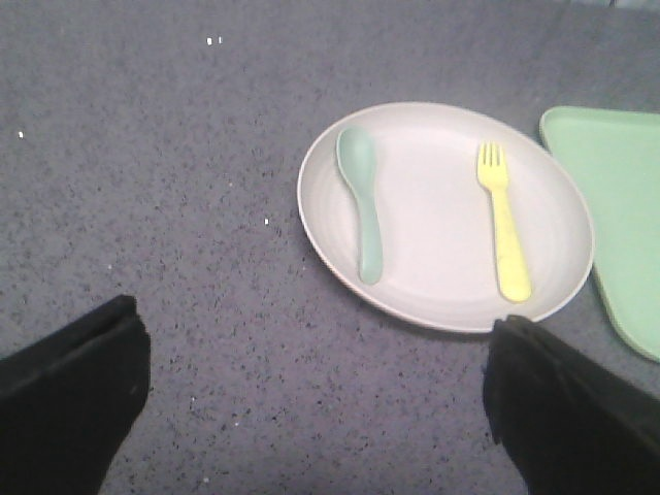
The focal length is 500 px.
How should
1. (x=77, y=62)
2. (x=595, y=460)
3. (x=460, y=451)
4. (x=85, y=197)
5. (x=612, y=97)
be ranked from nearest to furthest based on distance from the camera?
(x=595, y=460), (x=460, y=451), (x=85, y=197), (x=77, y=62), (x=612, y=97)

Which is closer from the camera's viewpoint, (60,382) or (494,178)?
(60,382)

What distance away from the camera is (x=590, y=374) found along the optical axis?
7.8cm

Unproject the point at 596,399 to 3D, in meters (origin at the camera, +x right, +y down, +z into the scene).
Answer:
(0.038, 0.025, 0.072)

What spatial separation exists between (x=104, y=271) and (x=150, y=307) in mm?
44

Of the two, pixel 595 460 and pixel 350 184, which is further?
pixel 350 184

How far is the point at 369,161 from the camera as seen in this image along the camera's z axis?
0.42 m

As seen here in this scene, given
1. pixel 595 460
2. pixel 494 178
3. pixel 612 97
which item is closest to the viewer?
pixel 595 460

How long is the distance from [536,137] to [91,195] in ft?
1.29

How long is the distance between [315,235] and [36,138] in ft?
0.83

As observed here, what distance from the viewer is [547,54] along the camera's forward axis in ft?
1.88

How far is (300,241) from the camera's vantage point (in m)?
0.38

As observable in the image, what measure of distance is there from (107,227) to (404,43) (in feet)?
1.21

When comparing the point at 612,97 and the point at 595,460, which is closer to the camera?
the point at 595,460

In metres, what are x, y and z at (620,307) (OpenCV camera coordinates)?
(0.208, 0.060, 0.367)

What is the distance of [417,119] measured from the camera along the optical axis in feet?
1.48

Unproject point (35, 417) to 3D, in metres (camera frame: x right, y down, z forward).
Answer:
(-0.041, 0.027, 0.071)

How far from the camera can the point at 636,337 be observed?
35.3cm

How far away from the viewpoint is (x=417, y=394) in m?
0.32

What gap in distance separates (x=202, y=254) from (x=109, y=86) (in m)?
0.21

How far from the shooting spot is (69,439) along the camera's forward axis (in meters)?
0.08

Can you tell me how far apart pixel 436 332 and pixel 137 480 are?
200mm

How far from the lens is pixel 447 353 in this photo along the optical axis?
33.6 cm
